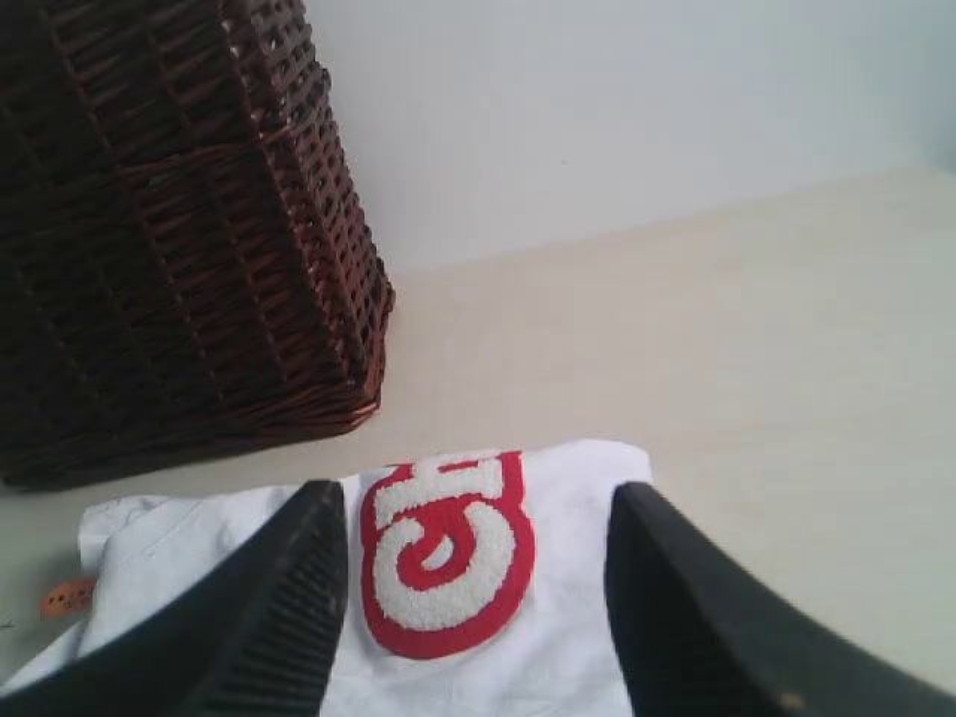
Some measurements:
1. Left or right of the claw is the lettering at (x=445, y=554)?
Left
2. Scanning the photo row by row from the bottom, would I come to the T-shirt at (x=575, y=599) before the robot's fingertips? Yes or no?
Yes
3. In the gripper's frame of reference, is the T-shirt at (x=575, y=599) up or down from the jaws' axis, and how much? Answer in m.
Down: 0.142 m
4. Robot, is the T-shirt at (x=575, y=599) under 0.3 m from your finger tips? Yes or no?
Yes
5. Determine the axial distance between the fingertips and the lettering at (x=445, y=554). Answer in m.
0.175 m
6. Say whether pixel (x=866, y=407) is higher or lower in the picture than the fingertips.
Higher
